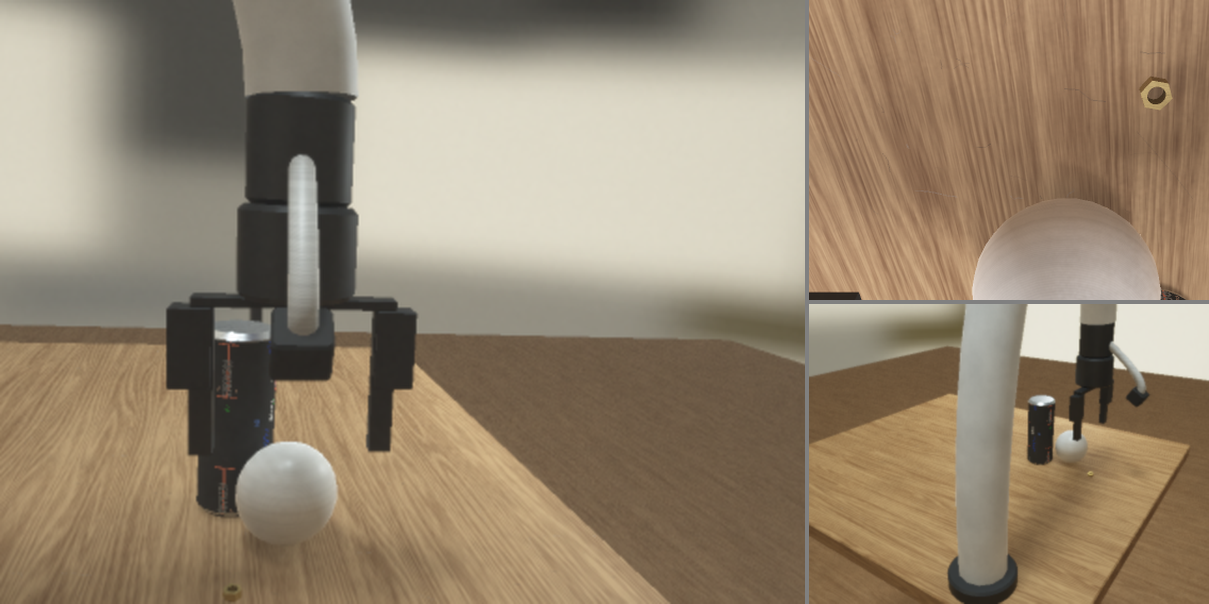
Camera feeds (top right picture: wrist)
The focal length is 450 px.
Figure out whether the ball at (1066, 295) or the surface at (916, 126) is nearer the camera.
ball at (1066, 295)

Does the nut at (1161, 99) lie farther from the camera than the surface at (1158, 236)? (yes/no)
no

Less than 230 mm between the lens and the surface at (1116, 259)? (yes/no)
yes

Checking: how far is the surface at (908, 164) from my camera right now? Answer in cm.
18.1

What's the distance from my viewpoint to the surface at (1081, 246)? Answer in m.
0.132

